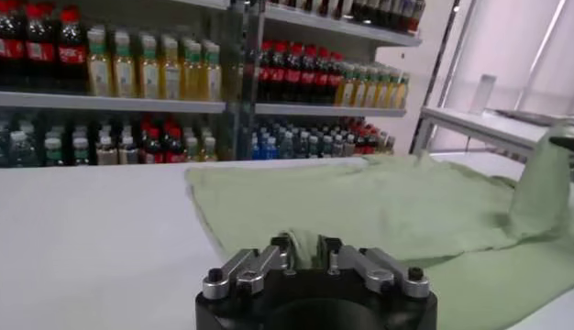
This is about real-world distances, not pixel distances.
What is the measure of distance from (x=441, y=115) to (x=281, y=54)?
0.77 metres

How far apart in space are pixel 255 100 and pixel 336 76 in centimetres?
43.5

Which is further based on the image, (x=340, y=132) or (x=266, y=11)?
(x=340, y=132)

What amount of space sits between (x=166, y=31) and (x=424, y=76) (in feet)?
6.13

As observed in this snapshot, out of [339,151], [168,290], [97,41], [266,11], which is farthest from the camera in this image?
[339,151]

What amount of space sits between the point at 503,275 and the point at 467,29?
2.68 meters

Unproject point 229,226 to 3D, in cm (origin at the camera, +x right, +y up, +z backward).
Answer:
(-6.1, -6.6, -32.2)

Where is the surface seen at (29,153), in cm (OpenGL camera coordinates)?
(-79.2, 3.5, -92.2)

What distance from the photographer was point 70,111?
111.6 cm

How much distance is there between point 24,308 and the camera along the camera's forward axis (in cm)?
20.4

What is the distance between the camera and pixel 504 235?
0.39m

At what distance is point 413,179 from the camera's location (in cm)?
52.8

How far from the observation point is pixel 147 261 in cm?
26.0

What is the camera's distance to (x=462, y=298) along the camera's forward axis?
0.892ft

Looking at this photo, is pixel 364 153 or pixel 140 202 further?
pixel 364 153

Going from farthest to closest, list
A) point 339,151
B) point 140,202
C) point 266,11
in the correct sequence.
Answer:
1. point 339,151
2. point 266,11
3. point 140,202

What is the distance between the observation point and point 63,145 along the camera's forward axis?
39.85 inches

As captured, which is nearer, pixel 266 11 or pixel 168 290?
pixel 168 290

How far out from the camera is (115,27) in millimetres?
1111

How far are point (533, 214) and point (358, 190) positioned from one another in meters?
0.23

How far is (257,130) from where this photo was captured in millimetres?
1414

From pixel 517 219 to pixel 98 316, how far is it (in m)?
0.49

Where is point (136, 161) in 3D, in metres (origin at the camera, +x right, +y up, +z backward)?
(-0.537, 0.011, -1.073)
